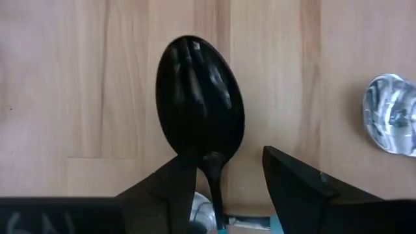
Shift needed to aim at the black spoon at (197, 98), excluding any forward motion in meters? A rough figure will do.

0.02 m to the left, 0.03 m up

